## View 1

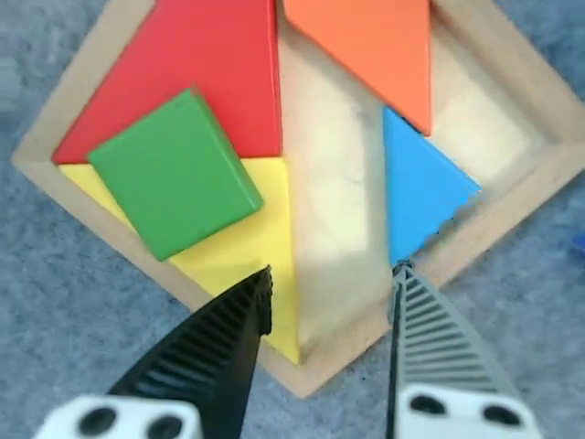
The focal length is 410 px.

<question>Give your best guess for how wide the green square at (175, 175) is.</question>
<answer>roughly 1.4 inches</answer>
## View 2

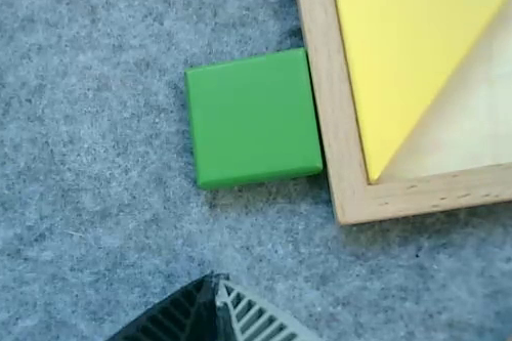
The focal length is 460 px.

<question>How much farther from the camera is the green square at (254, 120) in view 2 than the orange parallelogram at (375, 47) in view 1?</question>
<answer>0.8 inches</answer>
